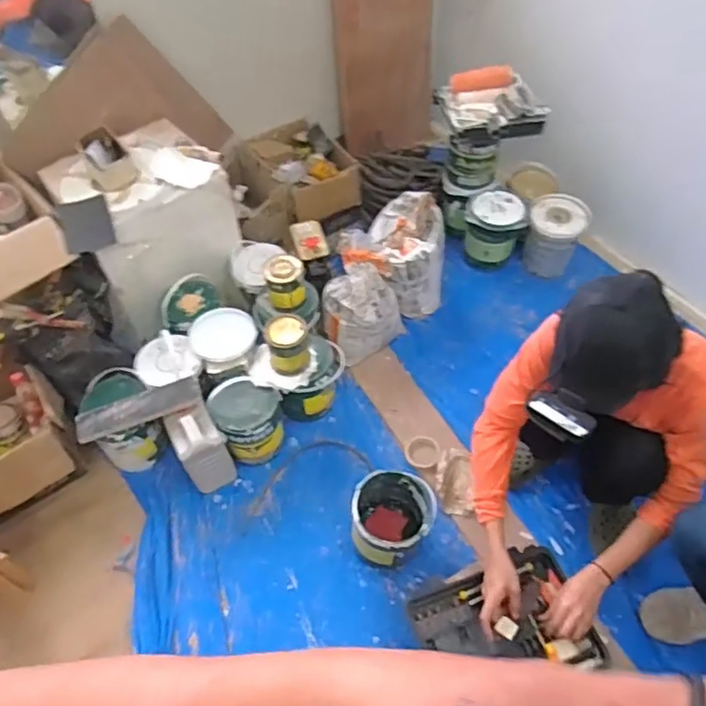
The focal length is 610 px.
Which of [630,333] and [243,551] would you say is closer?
[630,333]

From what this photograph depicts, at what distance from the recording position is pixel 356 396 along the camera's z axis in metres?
1.803

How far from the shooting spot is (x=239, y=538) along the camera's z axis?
1.536 metres

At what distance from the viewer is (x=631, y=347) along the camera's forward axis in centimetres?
92.1

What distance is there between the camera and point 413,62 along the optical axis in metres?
2.181

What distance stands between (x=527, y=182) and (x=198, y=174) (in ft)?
3.414

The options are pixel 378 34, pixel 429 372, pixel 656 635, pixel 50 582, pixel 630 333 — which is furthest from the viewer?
pixel 378 34

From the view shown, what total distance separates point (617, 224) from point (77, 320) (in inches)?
75.70

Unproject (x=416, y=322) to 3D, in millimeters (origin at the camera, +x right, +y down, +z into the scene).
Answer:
(201, -96, 1927)

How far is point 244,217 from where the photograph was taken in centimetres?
185.2

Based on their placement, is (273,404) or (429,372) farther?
(429,372)

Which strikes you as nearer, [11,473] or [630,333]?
[630,333]

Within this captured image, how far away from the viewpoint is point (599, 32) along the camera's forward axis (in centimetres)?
201.0

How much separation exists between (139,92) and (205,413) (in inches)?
37.04

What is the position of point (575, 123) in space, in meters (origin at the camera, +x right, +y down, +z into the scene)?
(0.819, -0.843, 2.243)

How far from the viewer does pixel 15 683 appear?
274 mm

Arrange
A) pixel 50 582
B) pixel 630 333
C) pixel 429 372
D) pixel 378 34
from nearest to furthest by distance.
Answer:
pixel 630 333
pixel 50 582
pixel 429 372
pixel 378 34

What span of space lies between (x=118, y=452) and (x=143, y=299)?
42.1 centimetres

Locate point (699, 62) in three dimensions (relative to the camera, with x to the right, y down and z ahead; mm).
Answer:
(1031, -866, 1816)

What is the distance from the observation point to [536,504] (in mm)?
1565

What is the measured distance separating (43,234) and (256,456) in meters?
0.759

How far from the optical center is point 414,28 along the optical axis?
210.1cm

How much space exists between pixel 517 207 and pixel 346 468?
3.183 ft
